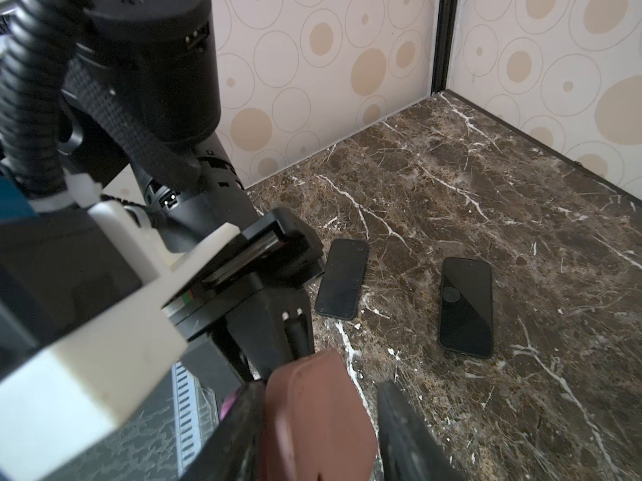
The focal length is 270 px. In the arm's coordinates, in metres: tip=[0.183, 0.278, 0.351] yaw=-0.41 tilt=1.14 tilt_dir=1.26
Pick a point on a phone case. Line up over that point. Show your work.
Phone case: at (311, 414)
Where the gripper would land: (371, 447)
Error right in the picture ≈ -0.004 m
Error up in the picture ≈ -0.004 m
Picture right, in the arm's axes = (cos(yaw), sin(yaw)) = (cos(-0.41), sin(-0.41)) = (0.917, -0.399)
Picture up, in the arm's axes = (-sin(yaw), cos(yaw)) = (0.399, 0.917)
Move = error right * picture right + error up * picture up = -0.004 * (0.917, -0.399) + (-0.004) * (0.399, 0.917) = (-0.005, -0.002) m
Target = tip + move = (0.183, 0.278) + (-0.005, -0.002) = (0.178, 0.276) m
Distance to move = sqrt((-0.005)^2 + (-0.002)^2) = 0.005 m
Lined up already (within 0.02 m)? 0.005 < 0.02, so yes
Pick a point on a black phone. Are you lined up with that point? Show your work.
Black phone: at (342, 279)
Where the gripper would land: (371, 447)
Error right in the picture ≈ -0.025 m
Error up in the picture ≈ 0.235 m
Picture right, in the arm's axes = (cos(yaw), sin(yaw)) = (cos(-0.41), sin(-0.41)) = (0.917, -0.399)
Picture up, in the arm's axes = (-sin(yaw), cos(yaw)) = (0.399, 0.917)
Move = error right * picture right + error up * picture up = -0.025 * (0.917, -0.399) + 0.235 * (0.399, 0.917) = (0.071, 0.225) m
Target = tip + move = (0.183, 0.278) + (0.071, 0.225) = (0.254, 0.503) m
Distance to move = sqrt(0.071^2 + 0.225^2) = 0.236 m
Lined up (within 0.02 m)? 0.236 >= 0.02, so no
